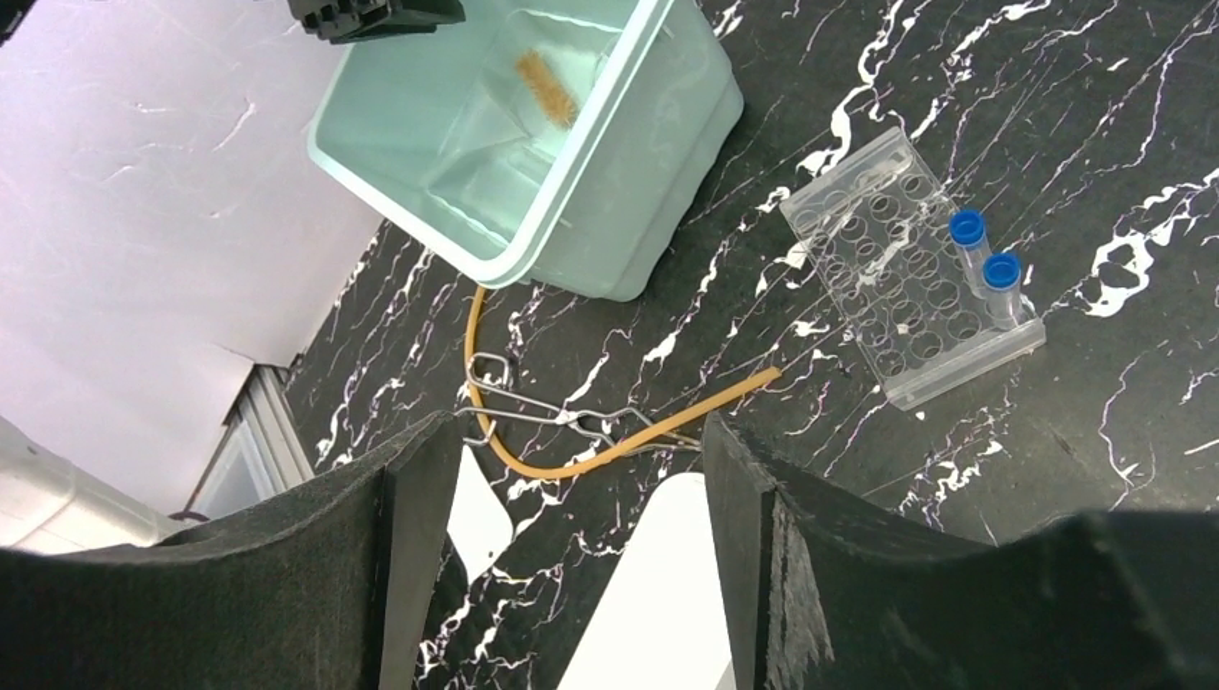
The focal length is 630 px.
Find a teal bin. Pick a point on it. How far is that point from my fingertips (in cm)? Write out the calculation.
Where the fingertips would meet: pixel (577, 425), depth ≈ 14.9 cm
Teal bin: pixel (544, 201), depth ≈ 32.1 cm
Forward = object depth − fingertip depth = 32.1 − 14.9 = 17.2 cm
Right of the fingertips ≈ -2.6 cm
Down from the fingertips ≈ -9.5 cm
Total distance = √(forward² + right² + down²) = √(17.2² + (-2.6)² + (-9.5)²) = 19.8 cm
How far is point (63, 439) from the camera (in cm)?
67.4
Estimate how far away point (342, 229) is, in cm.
70.5
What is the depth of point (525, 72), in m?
0.549
